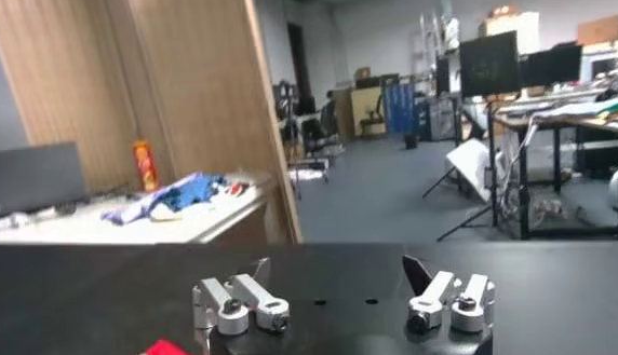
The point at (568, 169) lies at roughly 311 centimetres from the camera.
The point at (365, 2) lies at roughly 693 centimetres from the camera.
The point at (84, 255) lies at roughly 83 centimetres from the camera.
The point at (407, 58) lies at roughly 684 centimetres from the camera.
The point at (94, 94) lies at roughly 172 centimetres from the camera.
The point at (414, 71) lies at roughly 684 centimetres from the camera.
